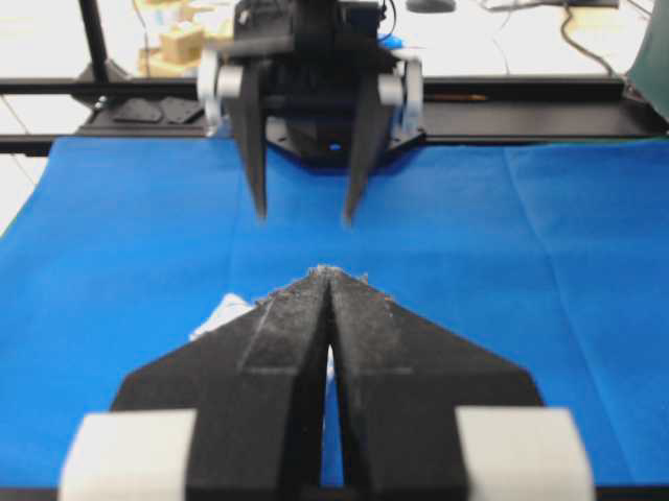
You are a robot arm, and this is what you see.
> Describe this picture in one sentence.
A gripper's dark jaws with pale pads reach over a cloth-covered work surface where a small item lies, with a second robot gripper facing it from the far side.
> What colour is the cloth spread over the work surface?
The cloth is bright blue.
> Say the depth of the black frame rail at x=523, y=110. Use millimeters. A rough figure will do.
around 870 mm
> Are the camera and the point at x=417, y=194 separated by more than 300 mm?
yes
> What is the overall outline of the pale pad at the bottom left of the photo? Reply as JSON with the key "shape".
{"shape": "roughly rectangular"}
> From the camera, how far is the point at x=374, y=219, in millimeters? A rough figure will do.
around 657 mm
